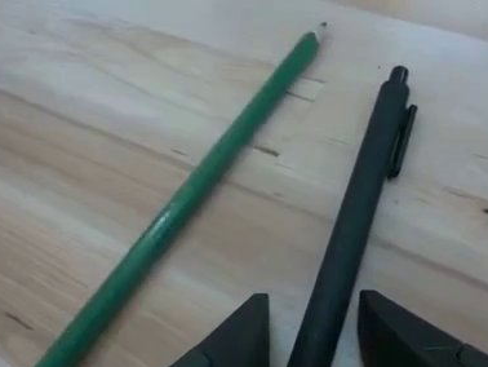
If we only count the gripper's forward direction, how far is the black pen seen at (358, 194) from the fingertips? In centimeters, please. 2.2 centimeters
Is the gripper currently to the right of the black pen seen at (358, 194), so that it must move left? no
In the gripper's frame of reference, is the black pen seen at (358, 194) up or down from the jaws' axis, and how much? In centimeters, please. up by 2.4 centimeters
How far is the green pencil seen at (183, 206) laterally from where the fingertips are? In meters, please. left by 0.039 meters
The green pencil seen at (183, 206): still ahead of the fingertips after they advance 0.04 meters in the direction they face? no
